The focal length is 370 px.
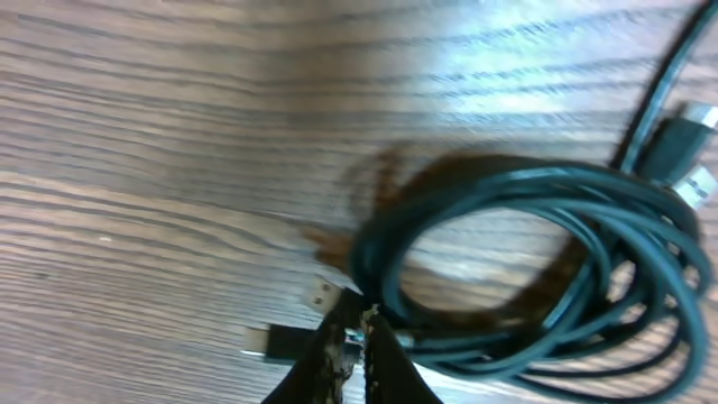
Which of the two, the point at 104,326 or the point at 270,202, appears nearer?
the point at 270,202

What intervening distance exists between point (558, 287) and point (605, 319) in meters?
0.020

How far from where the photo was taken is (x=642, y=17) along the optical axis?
117 mm

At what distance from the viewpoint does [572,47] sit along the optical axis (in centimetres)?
12.1

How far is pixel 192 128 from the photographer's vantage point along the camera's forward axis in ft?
0.455

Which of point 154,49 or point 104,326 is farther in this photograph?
point 104,326

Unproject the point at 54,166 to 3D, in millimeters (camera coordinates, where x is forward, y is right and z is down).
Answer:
(147, -125, -15)

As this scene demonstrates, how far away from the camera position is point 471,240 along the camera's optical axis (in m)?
0.145

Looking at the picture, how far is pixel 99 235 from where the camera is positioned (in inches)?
6.14

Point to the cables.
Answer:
(506, 177)

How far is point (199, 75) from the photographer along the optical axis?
0.434 ft

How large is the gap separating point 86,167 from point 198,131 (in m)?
0.051

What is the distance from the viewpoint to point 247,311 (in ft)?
0.536

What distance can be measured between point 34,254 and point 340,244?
0.138 metres

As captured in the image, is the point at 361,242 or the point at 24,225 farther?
the point at 24,225

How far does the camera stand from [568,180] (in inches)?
4.36

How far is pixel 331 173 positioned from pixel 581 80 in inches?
3.70

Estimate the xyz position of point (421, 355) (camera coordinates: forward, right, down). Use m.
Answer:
(0.144, 0.024, 0.060)
